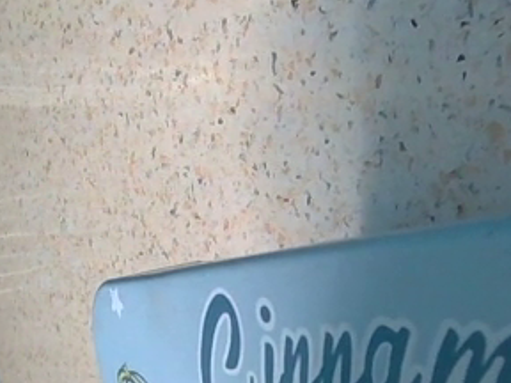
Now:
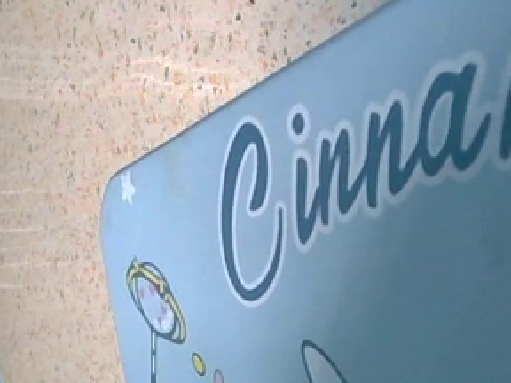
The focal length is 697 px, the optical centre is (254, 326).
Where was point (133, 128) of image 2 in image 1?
[123, 194]
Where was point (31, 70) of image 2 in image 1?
[20, 111]
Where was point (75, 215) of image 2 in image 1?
[68, 258]
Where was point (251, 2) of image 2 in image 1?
[231, 111]
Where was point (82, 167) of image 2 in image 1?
[74, 216]
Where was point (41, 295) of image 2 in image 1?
[37, 323]
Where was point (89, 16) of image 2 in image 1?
[77, 78]
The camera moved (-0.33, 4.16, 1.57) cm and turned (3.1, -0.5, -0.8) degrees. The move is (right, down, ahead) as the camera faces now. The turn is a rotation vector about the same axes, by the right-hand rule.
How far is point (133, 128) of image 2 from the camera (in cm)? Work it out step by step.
Match in image 1: (123, 194)
Lens distortion: small
Without the rotation = (123, 194) rotated by (-3.1, 0.5, 0.8) degrees = (132, 231)
Shift in y = 231 - 128 = 103 px
Pixels from centre = 231 - 326 = -95 px
Depth = (focal length * move down - pixels from centre * move ahead) / shift = (697 * 4.16 - (-95) * 1.57) / 103 = (2899.52 - (-149.15)) / 103 = 3048.67 / 103 = 29.6 cm
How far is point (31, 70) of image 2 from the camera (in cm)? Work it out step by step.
Match in image 1: (20, 111)
Lens distortion: small
Without the rotation = (20, 111) rotated by (-3.1, 0.5, 0.8) degrees = (33, 149)
Shift in y = 149 - 70 = 79 px
Pixels from centre = 149 - 326 = -177 px
Depth = (focal length * move down - pixels from centre * move ahead) / shift = (697 * 4.16 - (-177) * 1.57) / 79 = (2899.52 - (-277.89)) / 79 = 3177.41 / 79 = 40.2 cm
